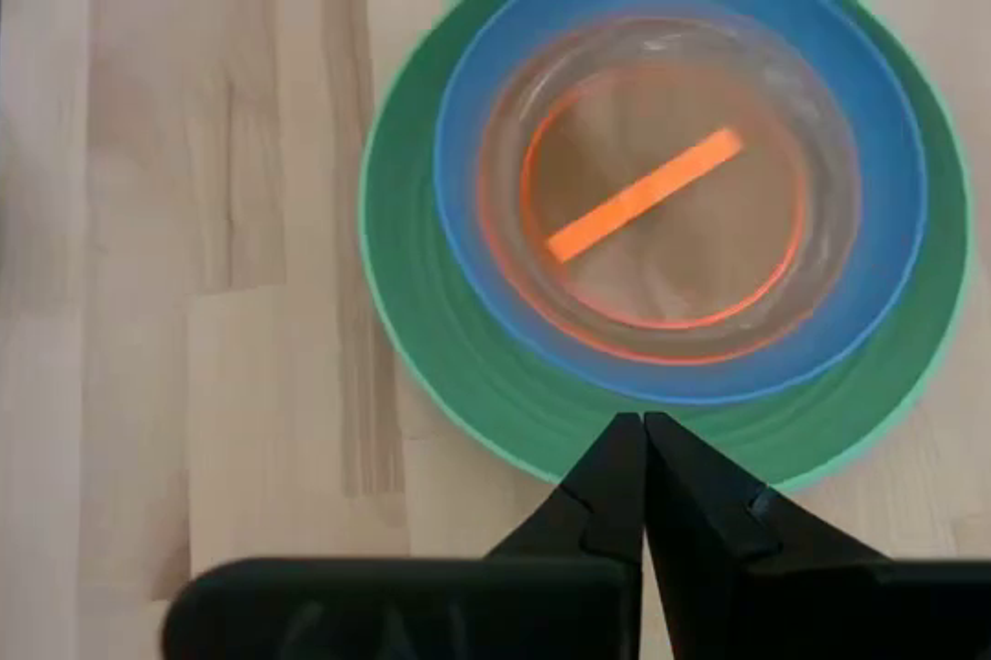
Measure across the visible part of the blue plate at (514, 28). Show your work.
Physical size: about 19.2 cm
Edge pixels: (437, 202), (925, 202)
Apparent size = 925 - 437 = 488 px
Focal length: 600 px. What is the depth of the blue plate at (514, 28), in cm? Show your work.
Depth = focal length * physical size / apparent size = 600 * 19.2 / 488 = 23.6 cm
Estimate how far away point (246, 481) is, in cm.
25.9
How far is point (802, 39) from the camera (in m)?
0.257
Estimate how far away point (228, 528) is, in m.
0.254
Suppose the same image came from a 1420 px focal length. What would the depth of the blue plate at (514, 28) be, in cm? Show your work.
Depth = focal length * physical size / apparent size = 1420 * 19.2 / 488 = 55.9 cm
